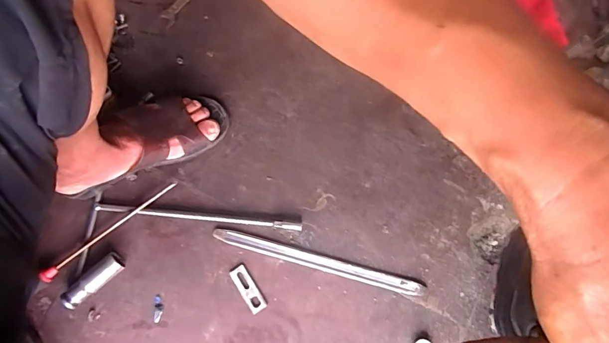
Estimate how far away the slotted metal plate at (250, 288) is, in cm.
51.8
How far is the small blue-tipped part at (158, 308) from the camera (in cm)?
50.9
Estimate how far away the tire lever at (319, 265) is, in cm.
53.2
